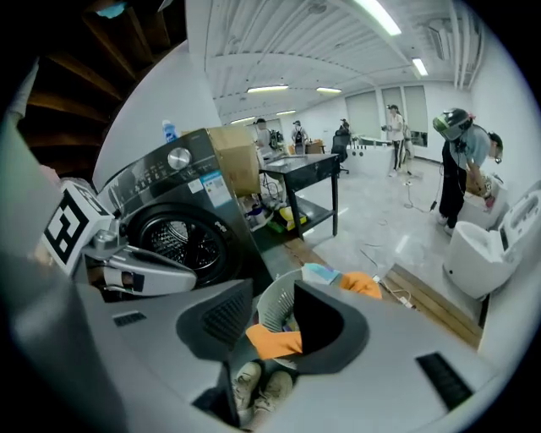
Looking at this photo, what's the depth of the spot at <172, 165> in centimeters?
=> By my estimate, the spot at <172, 165> is 29.3 cm from the camera.
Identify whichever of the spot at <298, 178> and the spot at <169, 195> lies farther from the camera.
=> When the spot at <298, 178> and the spot at <169, 195> are compared by camera distance, the farther is the spot at <298, 178>.
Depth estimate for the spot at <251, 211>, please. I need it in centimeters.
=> The depth of the spot at <251, 211> is 128.4 cm.
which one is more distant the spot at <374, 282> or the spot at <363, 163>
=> Of the two, the spot at <374, 282> and the spot at <363, 163>, the farther is the spot at <363, 163>.
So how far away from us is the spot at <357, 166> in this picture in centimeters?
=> In this image, the depth of the spot at <357, 166> is roughly 265.7 cm.
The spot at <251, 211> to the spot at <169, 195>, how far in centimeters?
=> The direct distance between the spot at <251, 211> and the spot at <169, 195> works out to 96.7 cm.
